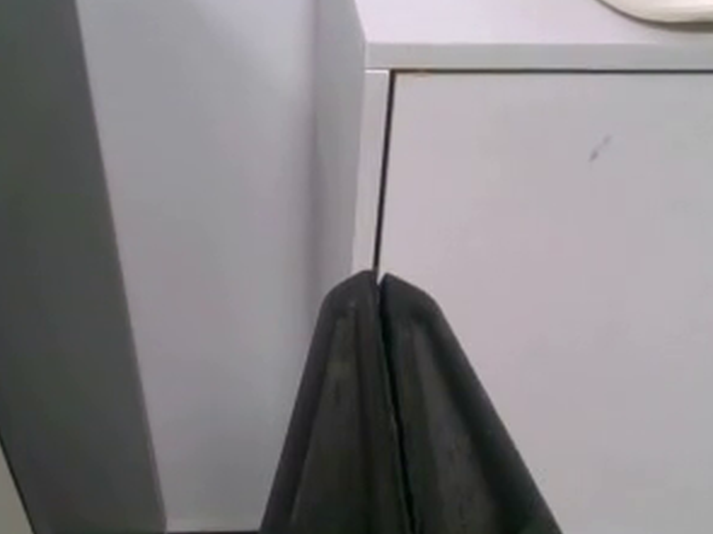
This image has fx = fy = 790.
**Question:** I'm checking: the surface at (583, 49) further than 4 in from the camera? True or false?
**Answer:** true

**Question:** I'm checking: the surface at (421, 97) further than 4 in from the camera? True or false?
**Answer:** true

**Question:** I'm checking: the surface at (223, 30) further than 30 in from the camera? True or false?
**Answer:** false

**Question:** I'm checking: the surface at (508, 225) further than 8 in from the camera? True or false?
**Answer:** true

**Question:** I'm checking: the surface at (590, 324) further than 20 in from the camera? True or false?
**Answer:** false

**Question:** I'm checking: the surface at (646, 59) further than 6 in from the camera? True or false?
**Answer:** true

